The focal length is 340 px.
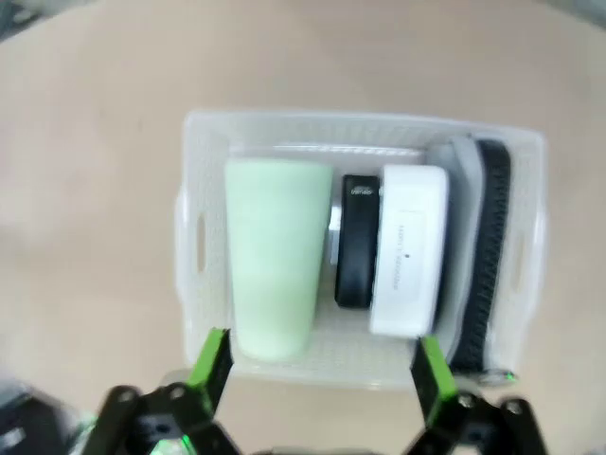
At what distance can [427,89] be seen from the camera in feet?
0.968

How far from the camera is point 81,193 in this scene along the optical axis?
0.351 metres

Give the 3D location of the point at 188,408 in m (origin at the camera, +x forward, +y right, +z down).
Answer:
(0.090, -0.035, 0.052)

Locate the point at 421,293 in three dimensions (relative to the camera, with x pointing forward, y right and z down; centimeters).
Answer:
(24.6, 9.0, 4.4)

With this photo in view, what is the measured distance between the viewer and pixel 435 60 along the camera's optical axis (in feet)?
0.954

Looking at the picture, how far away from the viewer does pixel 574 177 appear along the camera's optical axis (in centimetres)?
28.2

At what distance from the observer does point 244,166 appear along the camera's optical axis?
255 mm

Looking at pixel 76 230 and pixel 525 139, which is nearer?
pixel 525 139

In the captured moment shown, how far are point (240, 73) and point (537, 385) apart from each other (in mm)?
478

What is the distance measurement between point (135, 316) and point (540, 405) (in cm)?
49.9

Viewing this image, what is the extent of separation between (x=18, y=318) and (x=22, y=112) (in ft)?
1.035

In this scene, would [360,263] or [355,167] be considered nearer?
[360,263]

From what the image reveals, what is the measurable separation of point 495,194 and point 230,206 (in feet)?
0.639

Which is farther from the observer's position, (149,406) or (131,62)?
(131,62)

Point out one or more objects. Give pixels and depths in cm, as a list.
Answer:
- grey fabric pouch (466, 248): 20.8 cm
- black stapler (357, 240): 27.6 cm
- pale green cup (273, 254): 26.0 cm

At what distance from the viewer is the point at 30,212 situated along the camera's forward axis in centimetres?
36.6

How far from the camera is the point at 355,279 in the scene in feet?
0.903

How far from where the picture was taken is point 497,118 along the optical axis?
0.945 feet
